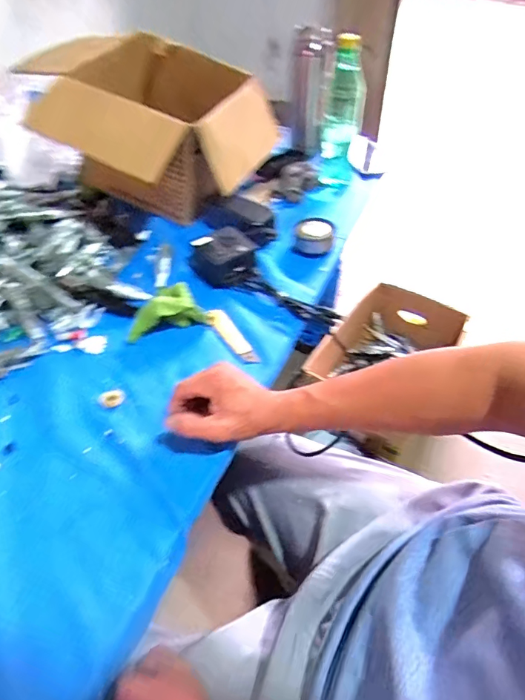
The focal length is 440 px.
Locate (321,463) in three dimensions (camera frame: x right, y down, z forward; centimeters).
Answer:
(7.5, 14.5, 55.6)

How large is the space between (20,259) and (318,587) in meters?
0.568

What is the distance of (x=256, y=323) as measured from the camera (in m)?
0.592

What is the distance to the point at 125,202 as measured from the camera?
76.3cm

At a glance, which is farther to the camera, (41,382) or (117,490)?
(41,382)

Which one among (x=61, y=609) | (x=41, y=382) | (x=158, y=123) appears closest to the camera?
(x=61, y=609)

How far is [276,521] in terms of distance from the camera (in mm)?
574

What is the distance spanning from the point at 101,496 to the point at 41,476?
69 millimetres

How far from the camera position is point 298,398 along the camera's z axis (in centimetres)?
45.0

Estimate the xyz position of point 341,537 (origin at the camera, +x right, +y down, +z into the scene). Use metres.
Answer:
(0.091, 0.217, 0.506)

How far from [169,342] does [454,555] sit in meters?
0.394

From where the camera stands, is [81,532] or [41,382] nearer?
[81,532]

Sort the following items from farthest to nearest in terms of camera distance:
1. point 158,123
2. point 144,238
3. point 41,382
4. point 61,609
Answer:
point 144,238 > point 158,123 > point 41,382 > point 61,609

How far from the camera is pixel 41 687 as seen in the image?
338 millimetres

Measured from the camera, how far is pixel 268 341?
1.864ft

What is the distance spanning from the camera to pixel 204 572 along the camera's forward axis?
38.71 inches

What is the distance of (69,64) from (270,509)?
32.27 inches

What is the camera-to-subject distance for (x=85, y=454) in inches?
18.33

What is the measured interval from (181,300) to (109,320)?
107 millimetres

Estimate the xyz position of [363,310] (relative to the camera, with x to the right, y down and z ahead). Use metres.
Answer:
(0.303, -0.119, 1.310)

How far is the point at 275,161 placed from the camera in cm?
83.5

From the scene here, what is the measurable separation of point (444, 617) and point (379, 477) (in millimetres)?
199
